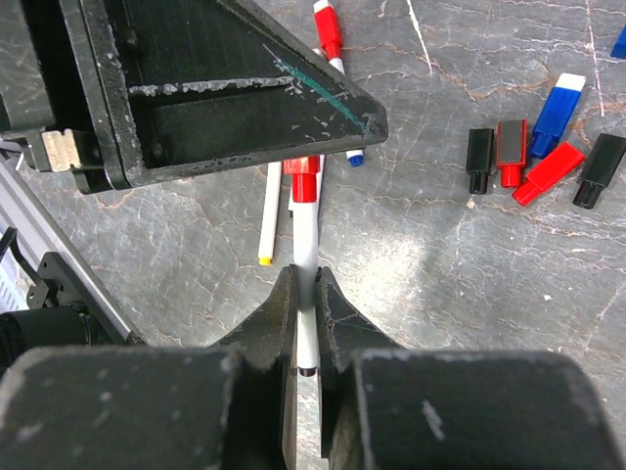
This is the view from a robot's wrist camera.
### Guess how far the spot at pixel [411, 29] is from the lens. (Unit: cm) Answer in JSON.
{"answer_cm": 23.1}

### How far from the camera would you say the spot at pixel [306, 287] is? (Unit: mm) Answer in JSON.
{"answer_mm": 118}

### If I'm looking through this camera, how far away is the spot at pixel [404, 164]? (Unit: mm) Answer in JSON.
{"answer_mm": 229}

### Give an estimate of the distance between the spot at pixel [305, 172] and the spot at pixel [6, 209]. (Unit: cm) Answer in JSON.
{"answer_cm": 49.3}

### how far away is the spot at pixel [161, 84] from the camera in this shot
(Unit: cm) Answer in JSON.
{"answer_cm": 10.7}

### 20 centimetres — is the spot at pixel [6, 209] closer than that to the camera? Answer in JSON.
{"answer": false}

